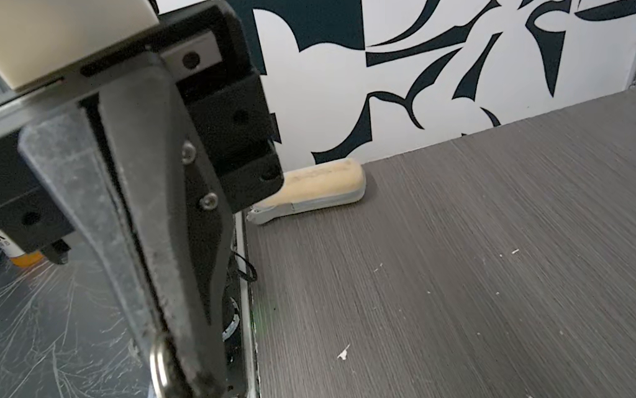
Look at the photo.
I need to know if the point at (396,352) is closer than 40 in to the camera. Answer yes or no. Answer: yes
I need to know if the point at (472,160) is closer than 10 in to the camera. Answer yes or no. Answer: no
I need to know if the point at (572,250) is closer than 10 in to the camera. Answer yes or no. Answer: no
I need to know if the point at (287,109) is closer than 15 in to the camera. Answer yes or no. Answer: no
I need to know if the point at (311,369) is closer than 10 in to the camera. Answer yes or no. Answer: no
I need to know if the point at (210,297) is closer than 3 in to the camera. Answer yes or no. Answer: no
